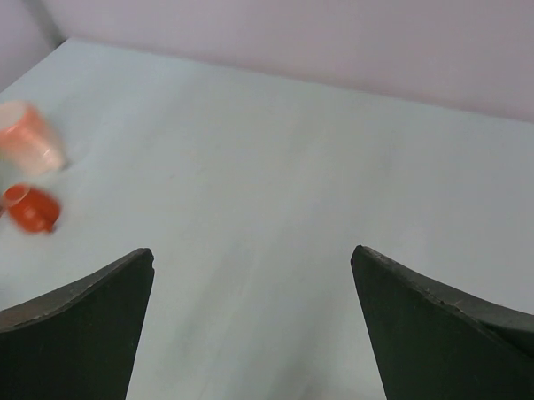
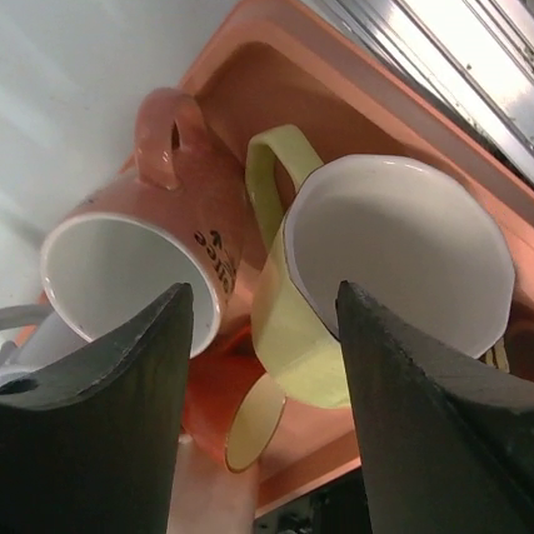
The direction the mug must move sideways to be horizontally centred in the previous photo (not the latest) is right.
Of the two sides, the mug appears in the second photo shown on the left.
